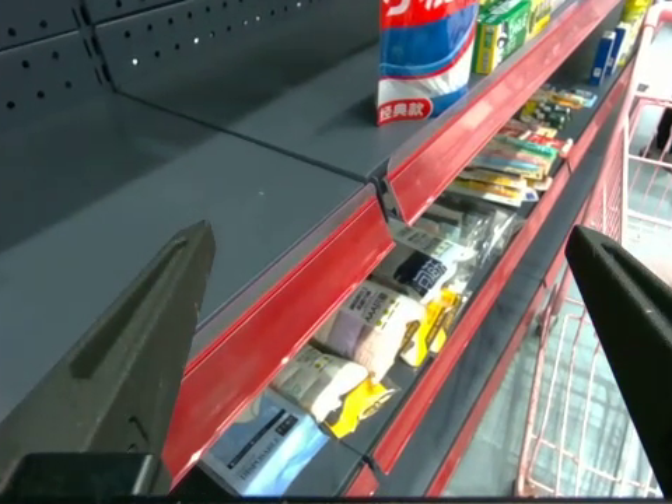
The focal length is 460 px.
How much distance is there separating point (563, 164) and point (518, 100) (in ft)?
2.12

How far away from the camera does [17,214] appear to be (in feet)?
1.05

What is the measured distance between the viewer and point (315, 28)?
57.6 cm

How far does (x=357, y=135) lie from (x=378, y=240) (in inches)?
3.62

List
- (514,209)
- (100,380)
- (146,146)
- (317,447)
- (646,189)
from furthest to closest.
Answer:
(646,189)
(514,209)
(317,447)
(146,146)
(100,380)

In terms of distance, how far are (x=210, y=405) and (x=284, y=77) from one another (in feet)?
1.07

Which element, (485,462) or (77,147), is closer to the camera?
(77,147)

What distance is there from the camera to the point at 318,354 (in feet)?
2.07

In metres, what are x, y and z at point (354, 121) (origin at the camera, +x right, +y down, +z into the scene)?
(0.015, -0.101, 0.362)

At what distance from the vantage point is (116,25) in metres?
0.45

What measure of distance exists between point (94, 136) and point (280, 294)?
0.853 feet

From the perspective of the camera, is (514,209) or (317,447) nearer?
(317,447)

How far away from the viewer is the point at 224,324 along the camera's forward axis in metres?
0.23

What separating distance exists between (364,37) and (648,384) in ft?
1.65

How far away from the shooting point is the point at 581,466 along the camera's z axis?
0.99 m

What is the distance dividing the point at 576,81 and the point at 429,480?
114.1cm

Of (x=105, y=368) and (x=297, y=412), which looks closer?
(x=105, y=368)

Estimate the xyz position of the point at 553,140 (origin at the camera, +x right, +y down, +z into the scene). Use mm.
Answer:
(514, -262, 1071)

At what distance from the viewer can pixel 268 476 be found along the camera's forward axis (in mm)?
520

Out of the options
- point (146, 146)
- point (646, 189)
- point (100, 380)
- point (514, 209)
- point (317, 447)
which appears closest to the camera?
point (100, 380)

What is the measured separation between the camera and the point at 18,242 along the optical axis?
294 mm

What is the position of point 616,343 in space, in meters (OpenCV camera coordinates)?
(0.067, 0.022, 0.106)

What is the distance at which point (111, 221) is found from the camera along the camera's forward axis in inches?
11.70
